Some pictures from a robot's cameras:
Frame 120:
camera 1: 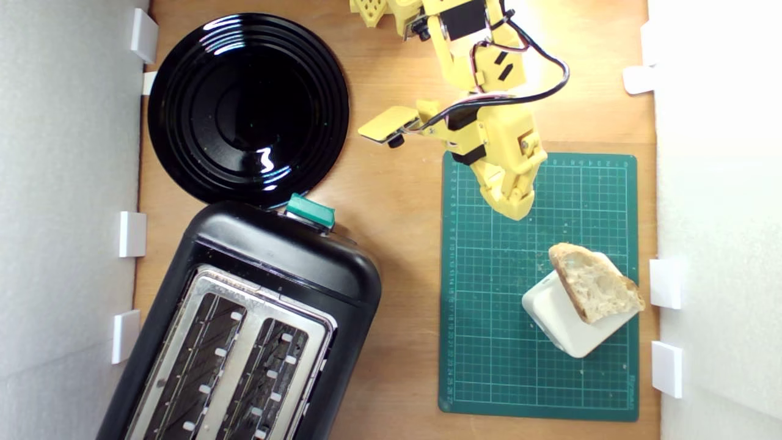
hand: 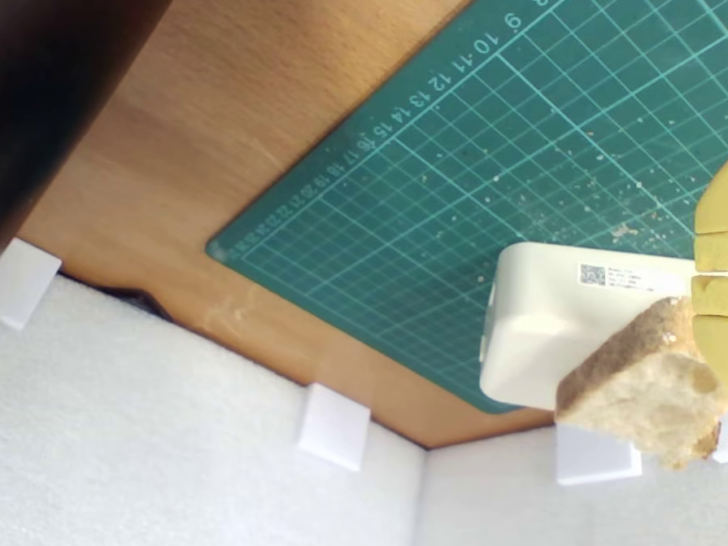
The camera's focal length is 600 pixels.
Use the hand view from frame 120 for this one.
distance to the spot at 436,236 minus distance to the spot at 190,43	0.08 m
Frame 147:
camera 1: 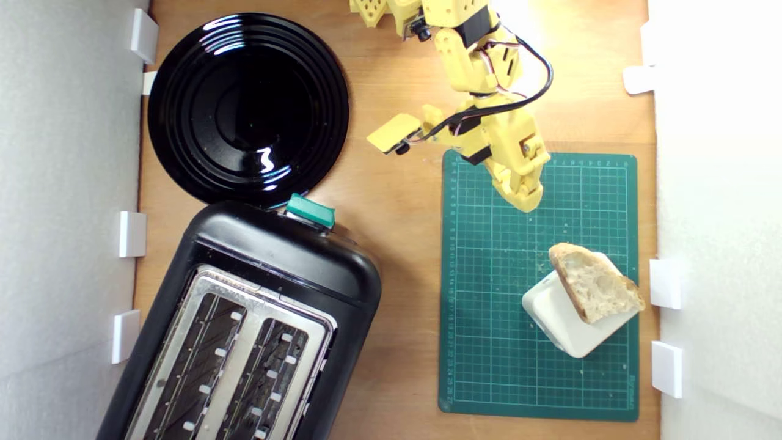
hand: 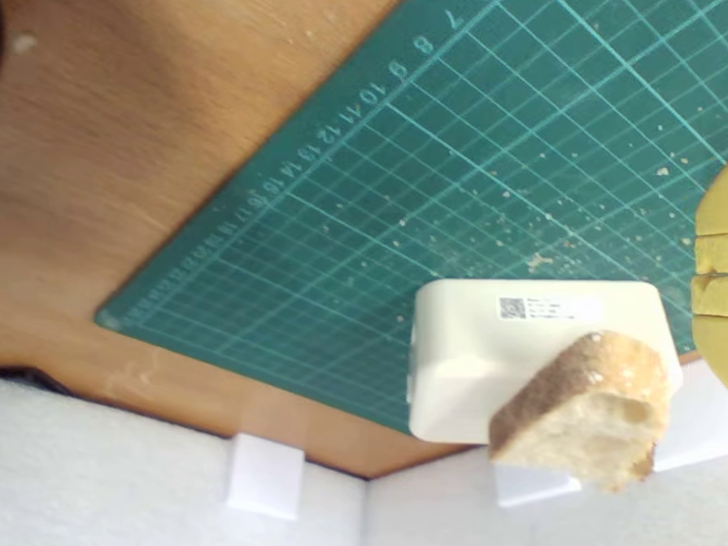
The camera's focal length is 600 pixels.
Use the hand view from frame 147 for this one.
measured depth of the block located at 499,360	0.32 m
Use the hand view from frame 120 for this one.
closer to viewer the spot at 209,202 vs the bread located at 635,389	the bread located at 635,389
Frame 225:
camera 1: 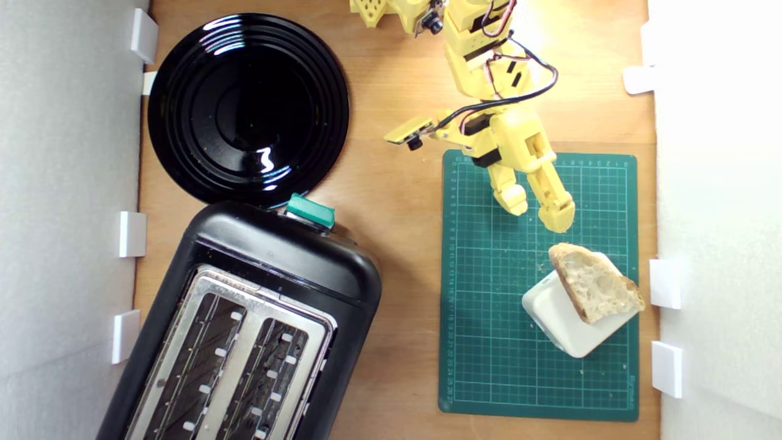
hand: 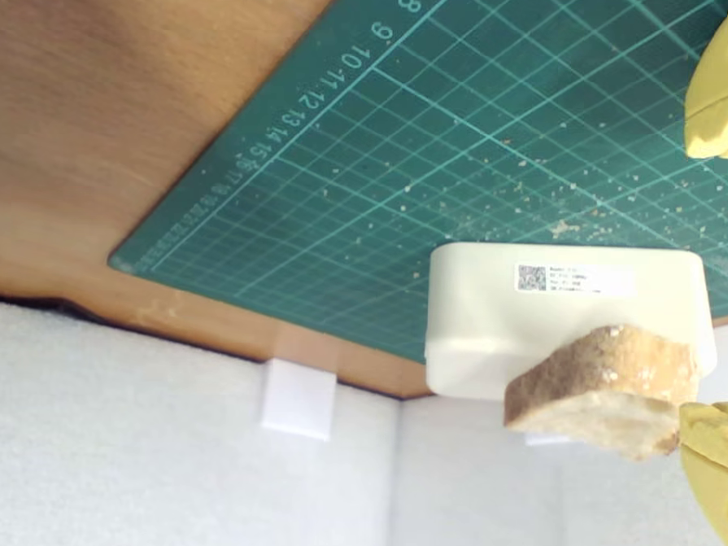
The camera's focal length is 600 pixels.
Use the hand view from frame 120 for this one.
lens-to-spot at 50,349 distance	0.48 m
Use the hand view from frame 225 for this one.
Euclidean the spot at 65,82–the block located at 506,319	0.22 m
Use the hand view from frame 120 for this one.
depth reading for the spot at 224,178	0.38 m
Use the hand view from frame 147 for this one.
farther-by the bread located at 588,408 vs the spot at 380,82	0.05 m
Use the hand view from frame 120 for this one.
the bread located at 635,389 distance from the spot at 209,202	0.28 m
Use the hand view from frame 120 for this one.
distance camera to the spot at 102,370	0.50 m
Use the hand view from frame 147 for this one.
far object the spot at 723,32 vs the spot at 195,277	the spot at 195,277
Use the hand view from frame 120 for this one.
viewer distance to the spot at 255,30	0.29 m
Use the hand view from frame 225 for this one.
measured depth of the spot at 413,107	0.23 m
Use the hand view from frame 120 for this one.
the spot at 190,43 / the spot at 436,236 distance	0.18 m
